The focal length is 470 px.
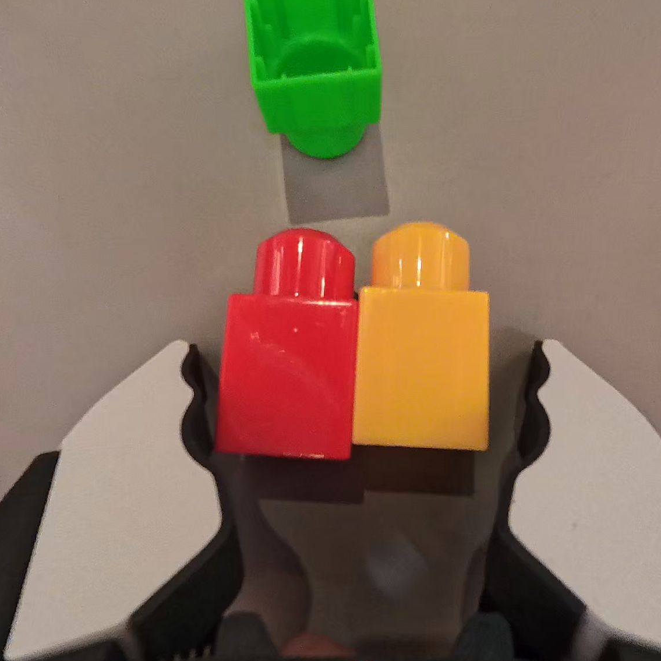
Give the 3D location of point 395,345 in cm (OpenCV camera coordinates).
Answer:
(1.6, 0.4, 11.1)

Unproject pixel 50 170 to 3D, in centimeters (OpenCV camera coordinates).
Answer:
(-8.8, -4.9, 16.5)

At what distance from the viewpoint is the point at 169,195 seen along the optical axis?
159mm

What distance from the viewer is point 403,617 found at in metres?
0.123

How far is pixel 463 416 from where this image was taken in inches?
4.18

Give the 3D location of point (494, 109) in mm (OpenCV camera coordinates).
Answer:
(55, -71, 157)

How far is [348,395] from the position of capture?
10.9 cm

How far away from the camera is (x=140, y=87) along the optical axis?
17.0 cm

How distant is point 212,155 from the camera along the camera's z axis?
6.36 inches

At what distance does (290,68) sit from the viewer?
0.478 ft

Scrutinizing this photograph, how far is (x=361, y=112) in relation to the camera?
0.131m

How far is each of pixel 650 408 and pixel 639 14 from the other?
134 mm

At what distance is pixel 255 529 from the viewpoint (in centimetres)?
13.2
